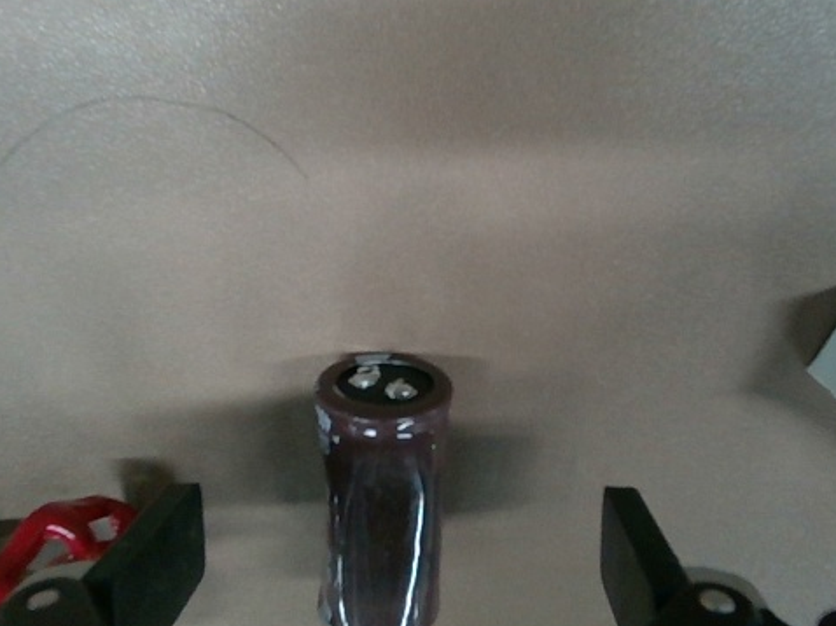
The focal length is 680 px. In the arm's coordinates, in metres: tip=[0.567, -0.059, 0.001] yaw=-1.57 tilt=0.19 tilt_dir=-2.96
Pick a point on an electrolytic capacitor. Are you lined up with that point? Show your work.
Electrolytic capacitor: at (383, 506)
Spot straight below the gripper: (402, 524)
Error right in the image ≈ -0.002 m
Error up in the image ≈ 0.017 m
Image right, in the arm's axes = (cos(yaw), sin(yaw)) = (cos(-1.57), sin(-1.57)) = (0.001, -1.000)
Image up, in the arm's axes = (-sin(yaw), cos(yaw)) = (1.000, 0.001)
Move = error right × image right + error up × image up = -0.002 × (0.001, -1.000) + 0.017 × (1.000, 0.001) = (0.017, 0.002) m
Goal = tip + move = (0.567, -0.059) + (0.017, 0.002) = (0.584, -0.057) m
Length of the move = √(0.017² + 0.002²) = 0.017 m
Lined up (within 0.02 m)? 0.017 < 0.02, so yes
